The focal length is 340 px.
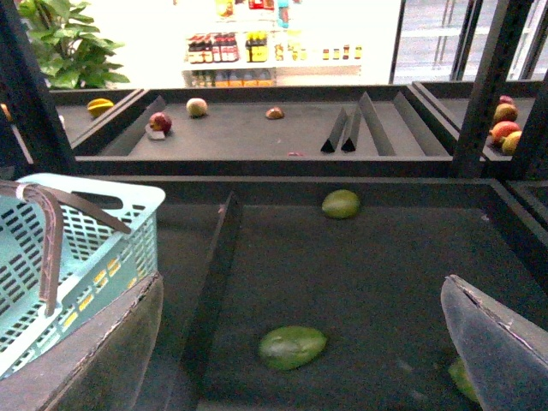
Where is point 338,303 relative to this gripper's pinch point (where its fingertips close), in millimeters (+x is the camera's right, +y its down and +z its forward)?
(107, 145, 506)

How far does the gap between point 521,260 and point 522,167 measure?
276mm

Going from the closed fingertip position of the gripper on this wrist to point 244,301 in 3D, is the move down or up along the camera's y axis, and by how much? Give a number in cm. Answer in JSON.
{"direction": "down", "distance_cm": 14.5}

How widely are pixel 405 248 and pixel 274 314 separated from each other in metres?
0.32

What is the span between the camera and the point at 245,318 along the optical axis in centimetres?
58.8

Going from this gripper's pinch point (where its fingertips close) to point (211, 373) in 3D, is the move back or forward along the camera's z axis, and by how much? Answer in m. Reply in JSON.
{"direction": "forward", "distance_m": 0.401}

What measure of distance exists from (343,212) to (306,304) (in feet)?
0.89

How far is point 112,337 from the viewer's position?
0.07 m

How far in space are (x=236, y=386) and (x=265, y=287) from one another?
199 mm

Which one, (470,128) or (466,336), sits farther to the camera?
(470,128)

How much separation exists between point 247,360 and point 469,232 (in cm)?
56.1

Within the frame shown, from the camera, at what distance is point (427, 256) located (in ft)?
2.29

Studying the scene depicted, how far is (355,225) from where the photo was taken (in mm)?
790

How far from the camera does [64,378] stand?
61mm

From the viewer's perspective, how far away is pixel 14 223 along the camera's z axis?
0.59m

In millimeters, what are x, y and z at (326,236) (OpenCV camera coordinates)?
(117, 60, 763)

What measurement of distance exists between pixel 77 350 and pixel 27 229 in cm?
68.9

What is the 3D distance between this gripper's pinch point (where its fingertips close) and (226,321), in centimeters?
51.8

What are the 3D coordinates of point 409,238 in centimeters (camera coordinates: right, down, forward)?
(29.7, 6.3, 74.5)

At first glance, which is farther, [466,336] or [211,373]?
[211,373]

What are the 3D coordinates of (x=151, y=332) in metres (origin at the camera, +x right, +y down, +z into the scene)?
(-0.033, 0.033, 0.090)

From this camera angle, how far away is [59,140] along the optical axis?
2.887ft

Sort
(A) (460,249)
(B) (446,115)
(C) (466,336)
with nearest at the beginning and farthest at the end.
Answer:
1. (C) (466,336)
2. (A) (460,249)
3. (B) (446,115)

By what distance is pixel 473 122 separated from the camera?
2.582ft

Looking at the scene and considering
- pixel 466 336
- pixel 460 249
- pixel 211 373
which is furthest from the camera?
pixel 460 249

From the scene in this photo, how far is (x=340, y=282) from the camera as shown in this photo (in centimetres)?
64.9

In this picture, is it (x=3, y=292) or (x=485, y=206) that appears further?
(x=485, y=206)
